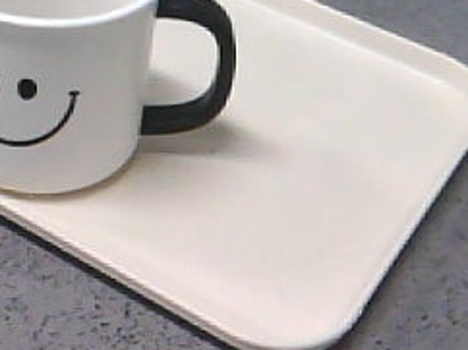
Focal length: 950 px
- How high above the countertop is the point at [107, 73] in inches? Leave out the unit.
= 2.6
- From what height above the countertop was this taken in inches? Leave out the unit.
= 10.7
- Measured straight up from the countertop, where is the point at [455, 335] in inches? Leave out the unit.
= 0.0
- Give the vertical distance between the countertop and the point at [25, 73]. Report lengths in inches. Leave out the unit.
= 2.7
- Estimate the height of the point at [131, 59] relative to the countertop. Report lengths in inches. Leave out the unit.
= 2.6
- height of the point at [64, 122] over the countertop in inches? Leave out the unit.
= 1.8
